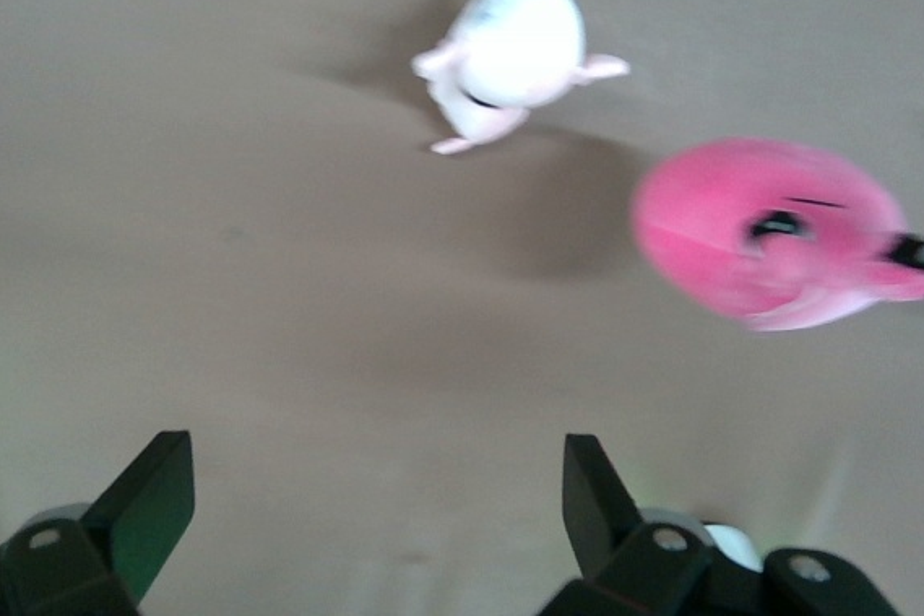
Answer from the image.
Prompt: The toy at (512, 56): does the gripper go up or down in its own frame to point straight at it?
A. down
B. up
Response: B

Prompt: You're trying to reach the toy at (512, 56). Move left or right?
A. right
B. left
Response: A

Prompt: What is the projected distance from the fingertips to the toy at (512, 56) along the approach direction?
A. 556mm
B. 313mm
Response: B

